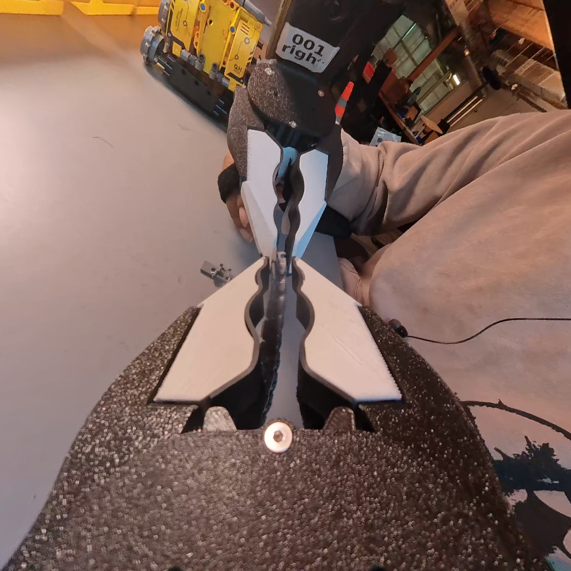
Which is farther away in this picture, the yellow-and-black brick-built vehicle seen at column 204, row 52 or pixel column 401, row 94? Return JSON.
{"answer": "pixel column 401, row 94"}
From the viewpoint of this shot, is pixel column 59, row 430 under 8cm away? Return JSON.
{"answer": false}
Can you tell how far pixel column 83, row 361 is from the camera? Use cm. Return JSON.
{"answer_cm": 13.0}
Looking at this photo, what's the depth of pixel column 475, row 37? Use cm. Return JSON.
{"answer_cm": 451.7}
Is pixel column 53, row 357 nearer the camera than pixel column 492, row 276, or is it the reverse? Return JSON.
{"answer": "pixel column 53, row 357"}
How far does pixel column 526, row 260 lie from the point of view of this shot? Use cm. Return JSON.
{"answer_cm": 21.3}
What's the spatial distance between the yellow-and-black brick-built vehicle seen at column 204, row 52 and pixel column 526, row 260? Use cm. Return JSON.
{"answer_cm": 41.0}
